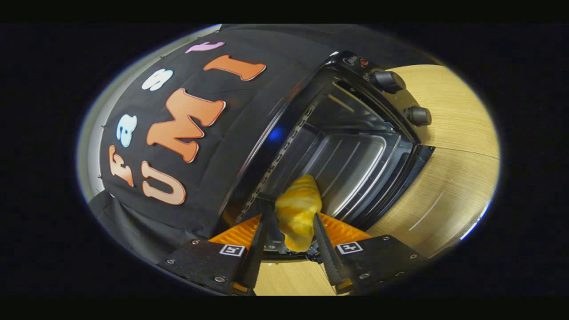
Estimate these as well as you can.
The photo places the spot at pixel (336, 260) at a depth of 6.0 cm.
The estimated depth of the spot at pixel (372, 187) from the camera is 17.2 cm.
The distance between the lens and the spot at pixel (350, 185) is 18.5 cm.
The camera is separated from the spot at pixel (378, 119) by 14.4 cm.
Comparing the spot at pixel (337, 200) and the spot at pixel (350, 243), the smaller distance from the camera belongs to the spot at pixel (350, 243).
